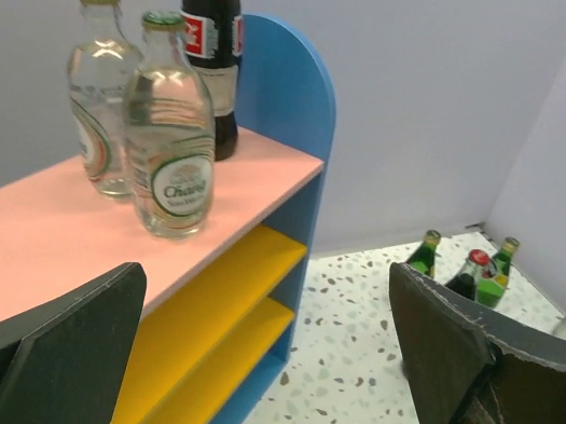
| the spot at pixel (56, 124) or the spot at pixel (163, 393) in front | the spot at pixel (163, 393) |
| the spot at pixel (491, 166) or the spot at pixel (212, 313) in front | the spot at pixel (212, 313) |
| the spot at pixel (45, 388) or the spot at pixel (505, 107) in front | the spot at pixel (45, 388) |
